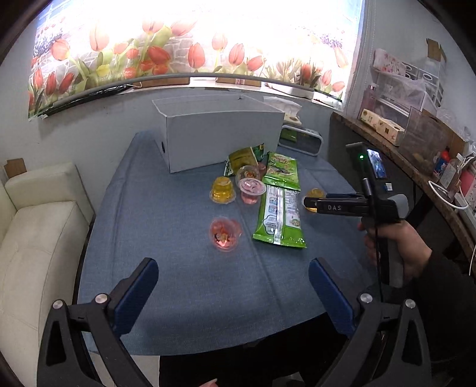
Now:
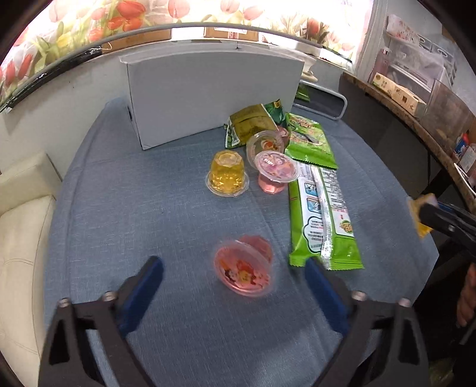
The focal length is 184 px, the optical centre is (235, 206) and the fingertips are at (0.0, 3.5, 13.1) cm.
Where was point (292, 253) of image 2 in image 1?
[254, 233]
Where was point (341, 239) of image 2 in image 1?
[289, 229]
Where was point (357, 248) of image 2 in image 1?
[302, 235]
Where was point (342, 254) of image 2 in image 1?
[289, 237]
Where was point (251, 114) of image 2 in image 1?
[242, 154]
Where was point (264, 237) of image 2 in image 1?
[240, 225]
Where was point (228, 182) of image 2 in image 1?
[223, 195]
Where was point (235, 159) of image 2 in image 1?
[227, 182]
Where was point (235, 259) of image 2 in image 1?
[219, 226]
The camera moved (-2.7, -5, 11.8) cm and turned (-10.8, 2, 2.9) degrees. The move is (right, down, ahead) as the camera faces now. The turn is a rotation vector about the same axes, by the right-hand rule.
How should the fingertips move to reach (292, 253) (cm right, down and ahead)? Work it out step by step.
Same point in image 1: (254, 233)
Lens distortion: small
Corrected for the turn = (254, 233) rotated by (10.8, -2, -2.9) degrees = (248, 197)
Parallax in y = 197 - 253 = -56 px
Pixels from centre = 197 - 206 = -9 px
Depth = (focal length × move down - pixels from centre × move ahead) / parallax = (184 × (-5) - (-9) × 11.8) / (-56) = (-920 - (-106.2)) / (-56) = -813.8 / (-56) = 14.5 cm
Right of the camera ≈ 4.8 cm
Down from the camera ≈ 3.9 cm
Offset = (right, down, depth) - fingertips = (4.8, 3.9, 14.5) - (0.0, 3.5, 13.1) = (4.8, 0.4, 1.4) cm
If I closed now, would that point be between the fingertips? maybe
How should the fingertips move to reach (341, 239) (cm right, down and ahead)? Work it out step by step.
Same point in image 1: (289, 229)
Lens distortion: too large to triangulate
Depth by eye ≈ 14.7 cm
Right of the camera ≈ 9.8 cm
Down from the camera ≈ 3.1 cm
Offset = (right, down, depth) - fingertips = (9.8, 3.1, 14.7) - (0.0, 3.5, 13.1) = (9.8, -0.4, 1.6) cm
If I closed now, would that point be between the fingertips? no
